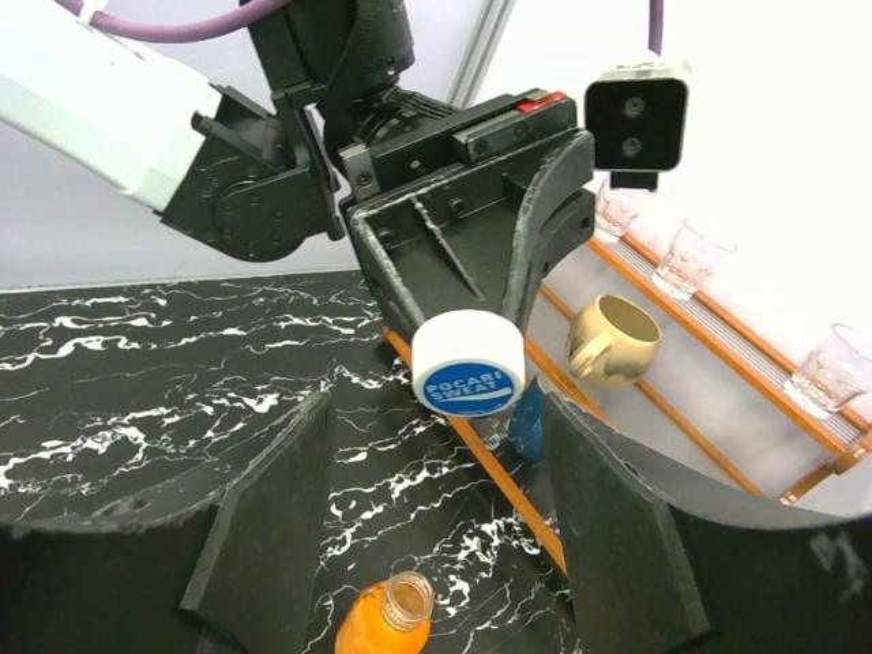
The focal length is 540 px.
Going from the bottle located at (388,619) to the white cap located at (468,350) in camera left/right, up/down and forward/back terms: 5 centimetres to the right, 21 centimetres up and 27 centimetres back.
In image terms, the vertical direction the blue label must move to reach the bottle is down.
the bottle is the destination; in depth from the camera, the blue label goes farther
